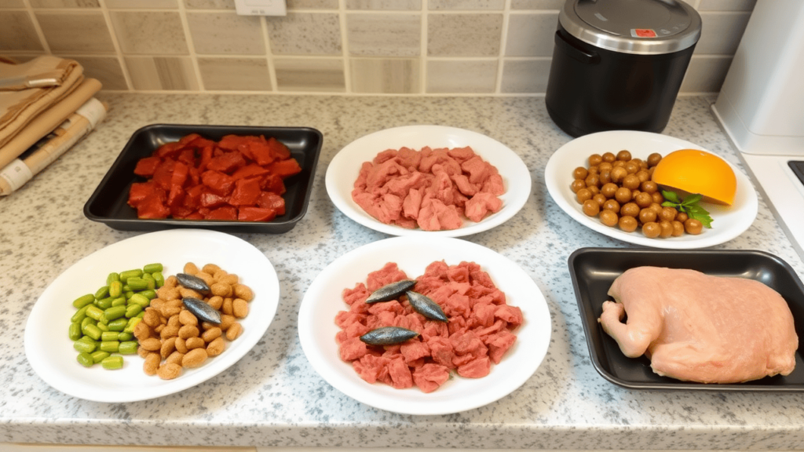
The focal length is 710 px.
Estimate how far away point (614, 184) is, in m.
0.812
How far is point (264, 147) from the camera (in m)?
0.859
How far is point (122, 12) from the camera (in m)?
0.942
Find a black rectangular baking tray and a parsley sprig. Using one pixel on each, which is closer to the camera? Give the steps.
Black rectangular baking tray: pixel (164, 133), depth: about 90.6 cm
Parsley sprig: pixel (688, 206), depth: about 77.8 cm
Comparison: 77.8 < 90.6
Answer: parsley sprig
